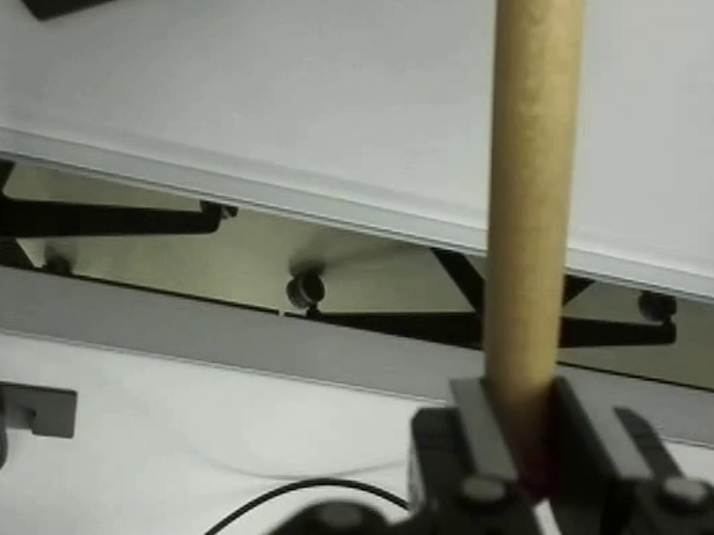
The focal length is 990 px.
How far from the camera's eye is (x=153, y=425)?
26.21 inches

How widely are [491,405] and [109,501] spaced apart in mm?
689

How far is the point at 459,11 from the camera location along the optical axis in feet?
1.166

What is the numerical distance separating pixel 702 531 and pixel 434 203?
1.098 ft

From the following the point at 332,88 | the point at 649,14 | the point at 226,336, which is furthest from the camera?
the point at 226,336

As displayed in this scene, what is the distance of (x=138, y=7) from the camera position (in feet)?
1.167

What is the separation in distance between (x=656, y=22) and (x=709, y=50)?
27 millimetres

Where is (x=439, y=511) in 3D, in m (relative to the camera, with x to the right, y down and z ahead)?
(0.010, 0.031, 0.125)

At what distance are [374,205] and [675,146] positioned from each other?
0.425 ft

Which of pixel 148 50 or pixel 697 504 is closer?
pixel 697 504

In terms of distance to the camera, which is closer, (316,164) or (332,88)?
(332,88)

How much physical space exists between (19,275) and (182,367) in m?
0.108

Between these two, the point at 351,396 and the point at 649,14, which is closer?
the point at 649,14

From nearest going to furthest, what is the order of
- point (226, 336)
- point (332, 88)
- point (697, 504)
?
point (697, 504) < point (332, 88) < point (226, 336)

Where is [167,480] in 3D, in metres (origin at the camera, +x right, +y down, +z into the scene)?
(-0.146, 0.163, 0.751)

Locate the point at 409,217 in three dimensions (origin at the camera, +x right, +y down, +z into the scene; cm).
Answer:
(2.4, -2.3, 45.7)

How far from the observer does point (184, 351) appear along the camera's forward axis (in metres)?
0.583

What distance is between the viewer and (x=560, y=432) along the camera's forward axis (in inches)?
6.27

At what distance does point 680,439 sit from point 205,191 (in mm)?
390

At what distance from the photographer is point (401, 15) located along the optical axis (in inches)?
14.05

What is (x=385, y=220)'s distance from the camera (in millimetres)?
455

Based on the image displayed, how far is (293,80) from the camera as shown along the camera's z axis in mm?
385

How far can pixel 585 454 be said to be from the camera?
146 millimetres
